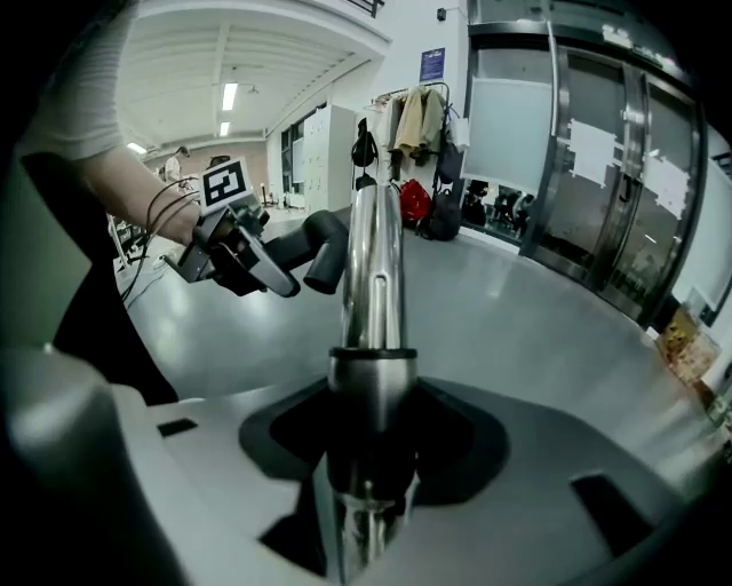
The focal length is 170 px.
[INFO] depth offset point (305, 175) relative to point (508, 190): 1.2 m
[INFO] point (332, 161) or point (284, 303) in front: point (284, 303)
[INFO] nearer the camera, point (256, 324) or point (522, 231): point (256, 324)
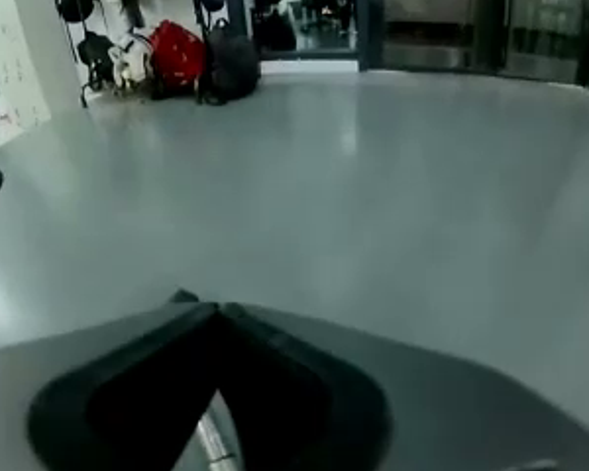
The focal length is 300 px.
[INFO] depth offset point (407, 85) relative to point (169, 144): 0.5 m
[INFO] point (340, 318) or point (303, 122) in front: point (340, 318)
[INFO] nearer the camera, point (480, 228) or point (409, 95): point (480, 228)
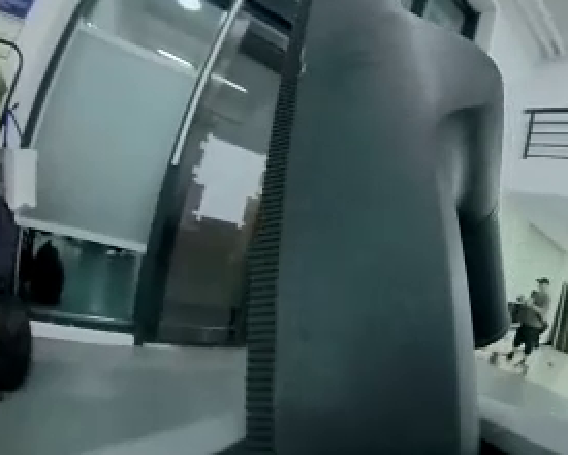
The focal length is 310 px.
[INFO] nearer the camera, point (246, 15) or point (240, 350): point (246, 15)
